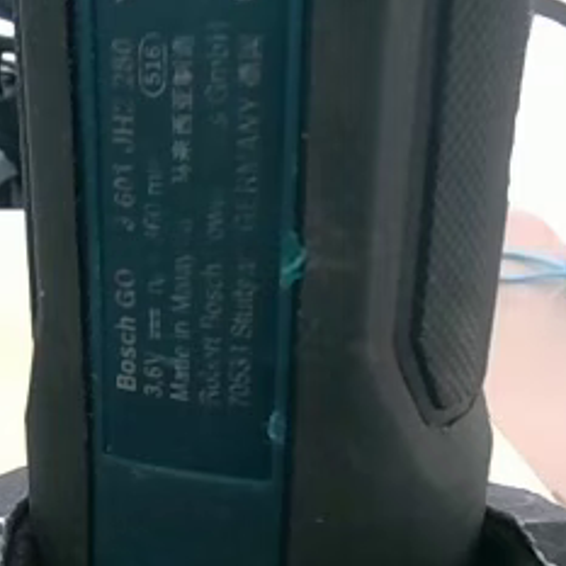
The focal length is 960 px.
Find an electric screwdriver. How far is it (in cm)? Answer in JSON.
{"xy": [275, 6], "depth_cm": 5.7}
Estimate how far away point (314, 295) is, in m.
0.061
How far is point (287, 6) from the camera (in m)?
0.056
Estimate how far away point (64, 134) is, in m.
0.062
